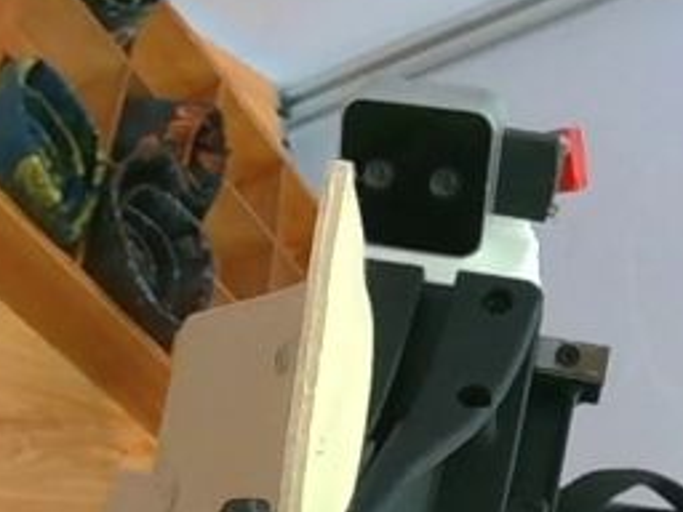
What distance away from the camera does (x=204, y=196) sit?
699 millimetres

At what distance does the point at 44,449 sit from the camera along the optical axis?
0.586m

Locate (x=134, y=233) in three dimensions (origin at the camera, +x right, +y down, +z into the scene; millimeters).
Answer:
(-117, -12, 651)

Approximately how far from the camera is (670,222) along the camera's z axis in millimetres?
922

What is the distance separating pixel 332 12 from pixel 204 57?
0.640ft

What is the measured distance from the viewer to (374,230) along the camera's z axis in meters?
0.321

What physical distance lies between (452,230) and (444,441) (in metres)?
0.092

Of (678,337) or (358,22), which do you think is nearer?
(678,337)

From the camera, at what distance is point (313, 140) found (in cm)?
107.4

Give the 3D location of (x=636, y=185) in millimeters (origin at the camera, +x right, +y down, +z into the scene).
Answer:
(233, -54, 939)

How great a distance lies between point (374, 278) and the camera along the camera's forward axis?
0.969 feet

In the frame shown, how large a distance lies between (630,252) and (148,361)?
1.490ft

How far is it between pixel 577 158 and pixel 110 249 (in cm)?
31.2

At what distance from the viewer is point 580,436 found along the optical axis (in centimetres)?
91.6

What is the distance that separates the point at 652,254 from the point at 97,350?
48.4cm

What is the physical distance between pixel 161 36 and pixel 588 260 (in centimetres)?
39.0

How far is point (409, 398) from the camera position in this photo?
0.262 m

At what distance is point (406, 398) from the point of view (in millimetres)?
262

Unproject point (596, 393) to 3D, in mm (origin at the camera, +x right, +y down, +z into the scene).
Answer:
(65, 36, 297)
